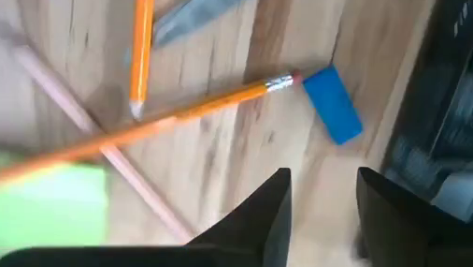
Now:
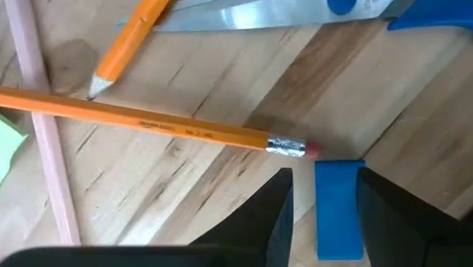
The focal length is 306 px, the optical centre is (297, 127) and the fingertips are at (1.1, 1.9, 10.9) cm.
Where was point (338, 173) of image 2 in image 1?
[321, 81]
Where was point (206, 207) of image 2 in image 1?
[248, 153]
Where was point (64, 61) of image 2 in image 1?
[98, 106]
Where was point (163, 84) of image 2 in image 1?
[176, 85]
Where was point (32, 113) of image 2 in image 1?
[100, 151]
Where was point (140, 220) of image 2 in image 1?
[208, 185]
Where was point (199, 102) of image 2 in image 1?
[206, 84]
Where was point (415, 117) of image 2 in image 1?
[351, 19]
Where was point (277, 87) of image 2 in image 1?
[252, 47]
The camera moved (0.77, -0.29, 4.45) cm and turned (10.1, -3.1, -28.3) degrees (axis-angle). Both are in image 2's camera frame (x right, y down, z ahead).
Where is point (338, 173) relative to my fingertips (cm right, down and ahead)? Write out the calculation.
In image 1: (321, 81)
Lens distortion: small
With the camera's turn undone = (321, 81) rotated by (-10.1, 3.1, 28.3) degrees = (343, 154)
Disparity in y = 154 - 173 = -19 px
Pixels from centre = 154 - 127 = 27 px
Depth = (focal length · move down - pixels from centre · move ahead) / disparity = (306 · (-0.29) - 27 · 4.45) / (-19) = (-88.74 - 120.15) / (-19) = -208.89 / (-19) = 11.0 cm
Right of the camera = (x - centre x) · depth / focal length = (338 - 297) · 11.0 / 306 = 1.5 cm
Down from the camera = (y - centre y) · depth / focal length = (173 - 127) · 11.0 / 306 = 1.7 cm
Offset = (right, down, depth) - fingertips = (1.5, 1.7, 11.0) - (1.1, 1.9, 10.9) = (0.4, -0.2, 0.1) cm
If I closed now, would that point be between the fingertips? yes
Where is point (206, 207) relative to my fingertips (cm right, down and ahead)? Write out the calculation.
In image 1: (248, 153)
Lens distortion: small
With the camera's turn undone = (248, 153) rotated by (-10.1, 3.1, 28.3) degrees = (244, 183)
Disparity in x = 244 - 206 = 38 px
Pixels from centre = 244 - 297 = -53 px
Depth = (focal length · move right - pixels from centre · move ahead) / disparity = (306 · 0.77 - (-53) · 4.45) / 38 = (235.62 - (-235.85)) / 38 = 471.47 / 38 = 12.4 cm
Right of the camera = (x - centre x) · depth / focal length = (206 - 297) · 12.4 / 306 = -3.7 cm
Down from the camera = (y - centre y) · depth / focal length = (207 - 127) · 12.4 / 306 = 3.2 cm
Offset = (right, down, depth) - fingertips = (-3.7, 3.2, 12.4) - (1.1, 1.9, 10.9) = (-4.8, 1.3, 1.5) cm
If I closed now, would that point be between the fingertips? no
